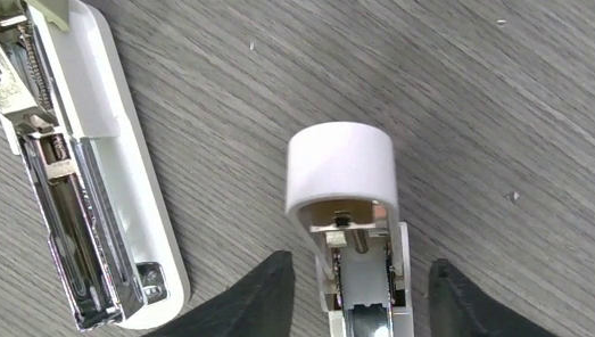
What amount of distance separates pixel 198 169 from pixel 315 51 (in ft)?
0.177

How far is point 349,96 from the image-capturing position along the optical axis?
0.158m

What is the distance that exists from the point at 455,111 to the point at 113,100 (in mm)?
105

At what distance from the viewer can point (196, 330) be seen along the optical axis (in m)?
0.089

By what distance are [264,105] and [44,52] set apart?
0.197 ft

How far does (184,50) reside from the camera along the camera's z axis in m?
0.166

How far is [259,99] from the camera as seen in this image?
163 mm

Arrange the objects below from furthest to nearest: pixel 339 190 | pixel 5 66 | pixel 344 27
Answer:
pixel 344 27, pixel 5 66, pixel 339 190

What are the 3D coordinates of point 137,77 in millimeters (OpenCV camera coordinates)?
(-50, -29, 169)

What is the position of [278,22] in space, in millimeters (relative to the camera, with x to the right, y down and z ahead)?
(-5, -45, 160)

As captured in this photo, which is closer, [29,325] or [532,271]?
[532,271]

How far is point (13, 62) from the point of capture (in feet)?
0.442

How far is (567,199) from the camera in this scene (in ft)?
0.484

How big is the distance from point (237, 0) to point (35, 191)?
8.1 centimetres

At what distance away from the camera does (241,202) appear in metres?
0.167

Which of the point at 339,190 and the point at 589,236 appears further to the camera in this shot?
the point at 589,236

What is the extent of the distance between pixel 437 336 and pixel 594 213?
7.2 centimetres

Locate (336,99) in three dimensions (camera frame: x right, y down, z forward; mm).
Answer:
(13, -22, 158)

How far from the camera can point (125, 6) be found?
0.551 feet

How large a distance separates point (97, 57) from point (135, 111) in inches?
0.73

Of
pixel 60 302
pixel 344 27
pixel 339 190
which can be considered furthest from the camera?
pixel 60 302

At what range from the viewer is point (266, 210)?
166mm
